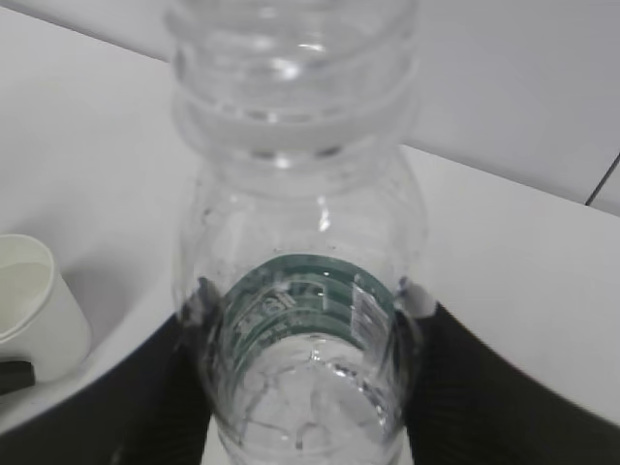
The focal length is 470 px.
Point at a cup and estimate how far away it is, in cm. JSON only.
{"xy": [44, 325], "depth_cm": 27.7}
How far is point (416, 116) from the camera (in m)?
0.444
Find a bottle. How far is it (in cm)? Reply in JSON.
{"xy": [274, 138], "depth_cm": 43.2}
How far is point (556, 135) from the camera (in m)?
0.397
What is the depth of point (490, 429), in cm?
6.4
